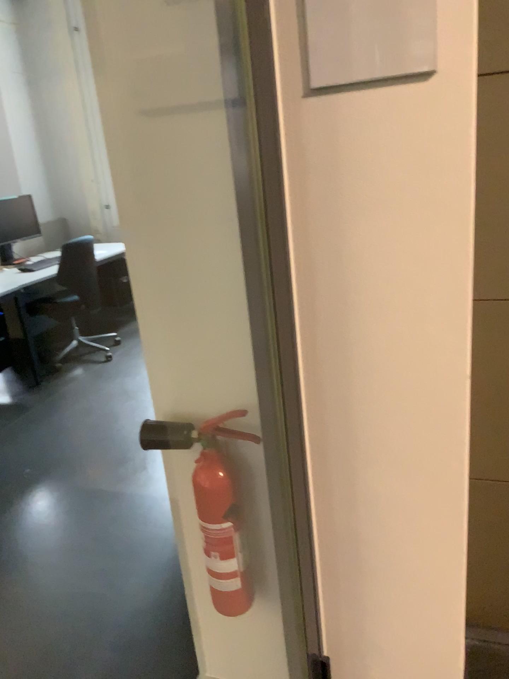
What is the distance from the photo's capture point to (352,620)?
1371mm

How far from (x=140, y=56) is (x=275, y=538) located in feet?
3.41

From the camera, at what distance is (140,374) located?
2.43m

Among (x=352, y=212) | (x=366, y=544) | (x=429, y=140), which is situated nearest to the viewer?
(x=429, y=140)

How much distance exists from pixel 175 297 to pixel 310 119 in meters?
0.46

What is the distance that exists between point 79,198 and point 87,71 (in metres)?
0.46

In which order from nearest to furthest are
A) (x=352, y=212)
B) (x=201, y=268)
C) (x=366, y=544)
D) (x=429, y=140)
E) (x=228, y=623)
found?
(x=429, y=140) → (x=352, y=212) → (x=201, y=268) → (x=366, y=544) → (x=228, y=623)

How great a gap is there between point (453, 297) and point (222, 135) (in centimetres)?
53

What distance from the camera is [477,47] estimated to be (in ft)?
4.58

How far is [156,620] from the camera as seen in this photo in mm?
1909

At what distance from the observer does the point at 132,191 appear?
119 centimetres

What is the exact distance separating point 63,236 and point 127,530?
1.26 m

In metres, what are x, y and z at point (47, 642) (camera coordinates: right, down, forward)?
(-0.68, 1.03, 1.89)

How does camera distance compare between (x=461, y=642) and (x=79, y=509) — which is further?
(x=79, y=509)

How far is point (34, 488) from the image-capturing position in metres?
2.77

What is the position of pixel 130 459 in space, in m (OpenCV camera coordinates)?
(-0.59, 0.60, 2.69)

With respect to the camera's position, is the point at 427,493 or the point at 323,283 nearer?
the point at 323,283

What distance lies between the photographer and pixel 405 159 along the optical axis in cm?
99

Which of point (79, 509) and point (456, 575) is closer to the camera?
point (456, 575)

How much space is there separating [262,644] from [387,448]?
707 mm

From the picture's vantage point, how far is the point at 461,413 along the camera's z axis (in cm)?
113

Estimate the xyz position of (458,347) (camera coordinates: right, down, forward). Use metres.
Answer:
(0.39, 0.03, 1.07)

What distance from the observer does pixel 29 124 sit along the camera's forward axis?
2.18 meters
